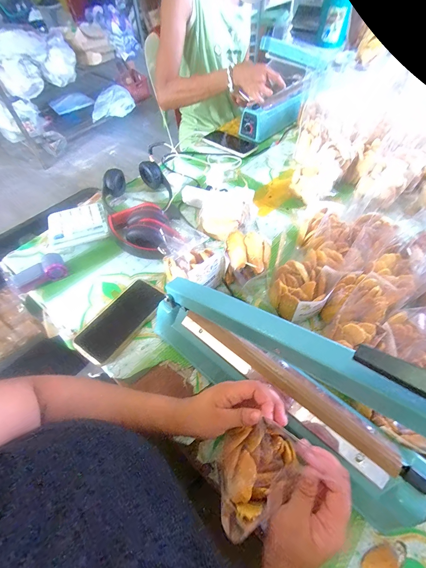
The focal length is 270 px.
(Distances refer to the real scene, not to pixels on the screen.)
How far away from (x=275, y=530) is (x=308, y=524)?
3.4 cm

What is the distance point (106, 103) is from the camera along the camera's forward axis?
199.0cm

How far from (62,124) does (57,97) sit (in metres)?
0.187

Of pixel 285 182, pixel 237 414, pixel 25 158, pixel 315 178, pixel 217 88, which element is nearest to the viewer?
pixel 237 414

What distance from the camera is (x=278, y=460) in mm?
298

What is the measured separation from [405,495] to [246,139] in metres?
0.885

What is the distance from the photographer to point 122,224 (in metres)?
0.567

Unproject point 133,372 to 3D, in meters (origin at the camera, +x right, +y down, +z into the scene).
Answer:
(-0.128, 0.142, 0.428)

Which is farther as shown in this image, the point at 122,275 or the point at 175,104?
the point at 175,104

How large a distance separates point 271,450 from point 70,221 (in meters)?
0.598

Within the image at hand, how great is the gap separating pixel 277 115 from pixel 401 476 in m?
0.920

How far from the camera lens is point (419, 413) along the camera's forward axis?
204 millimetres

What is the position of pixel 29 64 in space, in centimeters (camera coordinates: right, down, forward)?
(-101.3, -121.1, 146.9)

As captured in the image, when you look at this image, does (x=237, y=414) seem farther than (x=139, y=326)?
No

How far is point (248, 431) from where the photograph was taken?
0.303 m

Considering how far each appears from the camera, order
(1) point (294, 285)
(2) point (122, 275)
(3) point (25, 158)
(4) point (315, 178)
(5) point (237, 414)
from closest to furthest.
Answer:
(5) point (237, 414), (1) point (294, 285), (2) point (122, 275), (4) point (315, 178), (3) point (25, 158)

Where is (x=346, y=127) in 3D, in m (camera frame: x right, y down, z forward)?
(0.364, -0.427, 0.726)

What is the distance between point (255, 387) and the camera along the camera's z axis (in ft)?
0.975

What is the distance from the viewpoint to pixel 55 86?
176.2 centimetres

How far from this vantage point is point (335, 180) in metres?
0.629

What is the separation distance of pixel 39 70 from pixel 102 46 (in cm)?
56.4

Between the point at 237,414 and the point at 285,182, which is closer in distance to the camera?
the point at 237,414

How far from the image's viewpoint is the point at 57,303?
1.743ft
